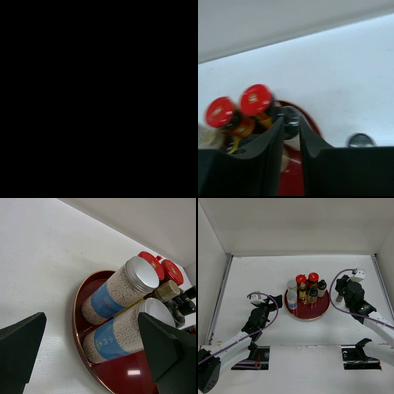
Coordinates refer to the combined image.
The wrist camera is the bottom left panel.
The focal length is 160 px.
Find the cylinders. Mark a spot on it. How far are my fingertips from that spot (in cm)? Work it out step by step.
Where the fingertips would meet: at (91, 316), depth ≈ 14.9 cm
Cylinders: at (128, 285), depth ≈ 23.0 cm
Ahead = object depth − fingertip depth = 23.0 − 14.9 = 8.1 cm
Right of the fingertips ≈ 5.0 cm
Down from the fingertips ≈ -3.4 cm
Total distance = √(ahead² + right² + down²) = √(8.1² + 5.0² + (-3.4)²) = 10.1 cm
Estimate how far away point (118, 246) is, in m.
0.552
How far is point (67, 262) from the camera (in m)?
0.372
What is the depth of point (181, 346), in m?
0.074
